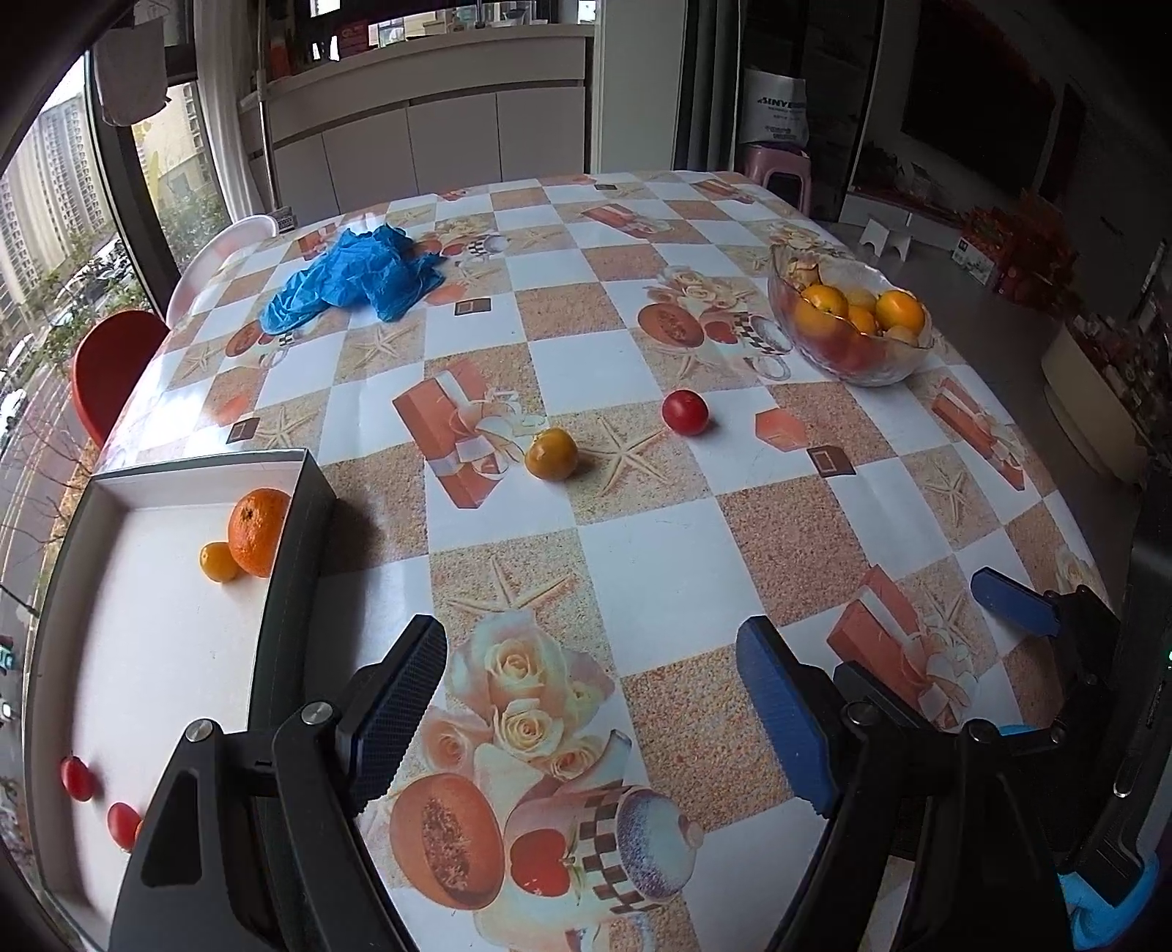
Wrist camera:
<question>Do you think the crumpled blue plastic bag or the table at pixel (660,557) is closer to the camera?</question>
<answer>The table.</answer>
<question>Quick one: depth of the red tomato in inches?</question>
<answer>8.3 inches.</answer>
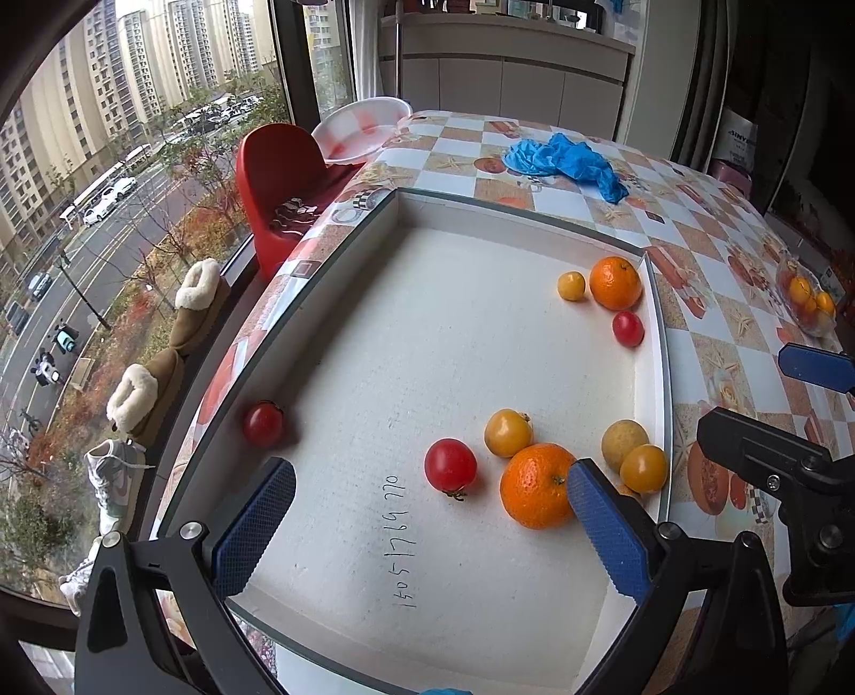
<question>Do you think the lone tomato at pixel (262,423) or the blue cloth is closer to the camera?</question>
<answer>The lone tomato.</answer>
<question>Quick one: depth of the red tomato at pixel (451,464) in inches?</question>
<answer>5.3 inches.</answer>
